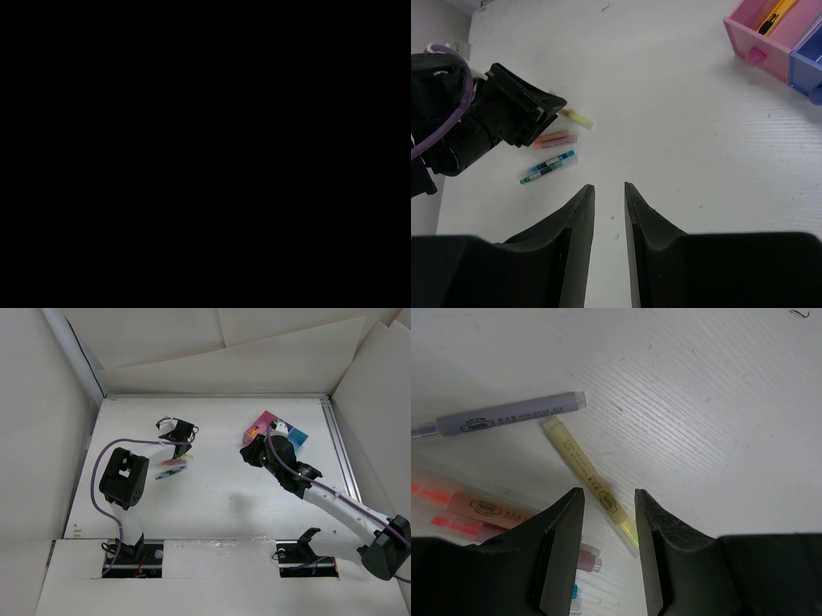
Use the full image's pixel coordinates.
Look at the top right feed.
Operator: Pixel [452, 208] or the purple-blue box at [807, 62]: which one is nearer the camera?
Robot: the purple-blue box at [807, 62]
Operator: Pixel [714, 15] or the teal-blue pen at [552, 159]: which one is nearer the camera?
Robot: pixel [714, 15]
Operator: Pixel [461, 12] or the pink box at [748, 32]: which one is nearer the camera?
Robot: the pink box at [748, 32]
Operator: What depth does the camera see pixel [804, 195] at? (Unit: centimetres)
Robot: ~25.9 cm
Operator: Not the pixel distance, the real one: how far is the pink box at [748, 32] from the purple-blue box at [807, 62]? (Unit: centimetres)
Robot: ~5.9 cm
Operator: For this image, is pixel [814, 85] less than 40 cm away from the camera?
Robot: yes
